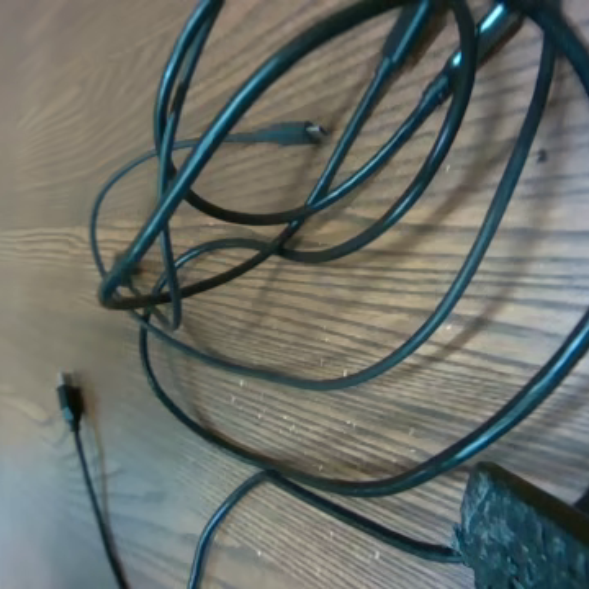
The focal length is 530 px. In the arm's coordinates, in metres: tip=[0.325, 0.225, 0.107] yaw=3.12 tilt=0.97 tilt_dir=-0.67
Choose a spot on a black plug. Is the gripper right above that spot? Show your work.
Black plug: at (71, 400)
Spot straight below the gripper: (498, 423)
Error right in the image ≈ -0.308 m
Error up in the image ≈ -0.020 m (measured in the arm's xy plane; from this camera angle, the point appears above the landing spot)
Image right, in the arm's axes = (cos(yaw), sin(yaw)) = (cos(3.12), sin(3.12)) = (-1.000, 0.022)
Image up, in the arm's axes = (-sin(yaw), cos(yaw)) = (-0.022, -1.000)
Move = error right · image right + error up · image up = -0.308 · (-1.000, 0.022) + (-0.020) · (-0.022, -1.000) = (0.308, 0.013) m
Goal = tip + move = (0.325, 0.225) + (0.308, 0.013) = (0.633, 0.238) m
Length of the move = √(0.308² + 0.013²) = 0.308 m
Lined up (within 0.02 m)? 0.308 ≥ 0.02, so no
